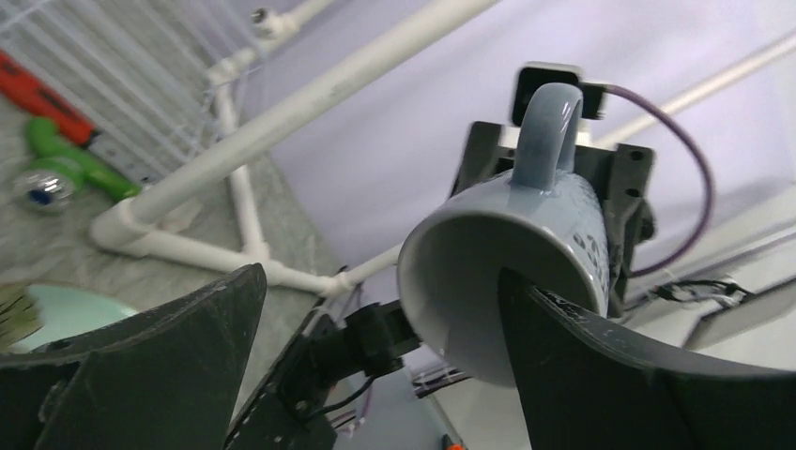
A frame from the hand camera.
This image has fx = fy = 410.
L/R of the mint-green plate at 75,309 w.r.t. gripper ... left
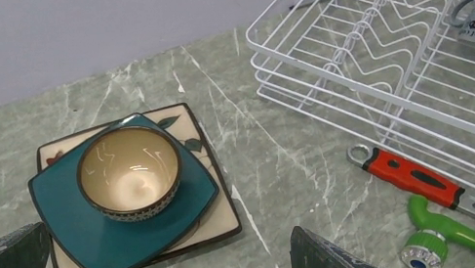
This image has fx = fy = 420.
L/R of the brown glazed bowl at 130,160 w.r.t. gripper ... left
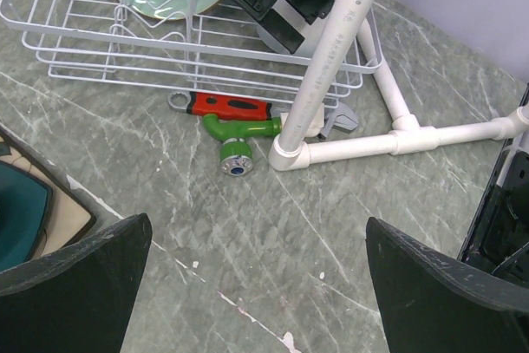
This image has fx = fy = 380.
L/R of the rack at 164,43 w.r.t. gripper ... left
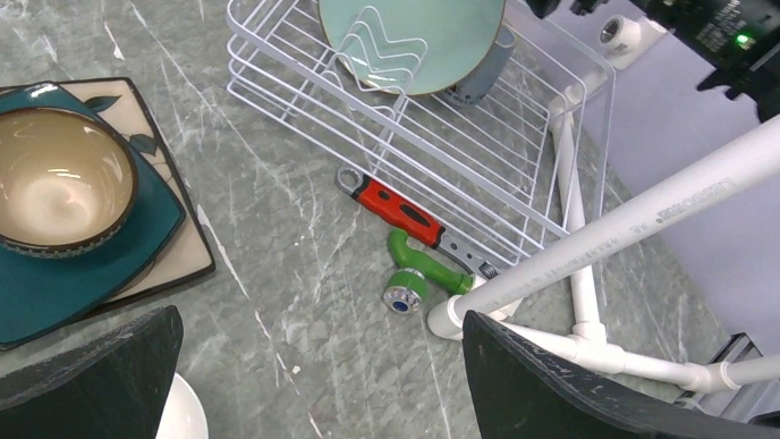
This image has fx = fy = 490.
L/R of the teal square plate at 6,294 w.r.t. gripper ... left
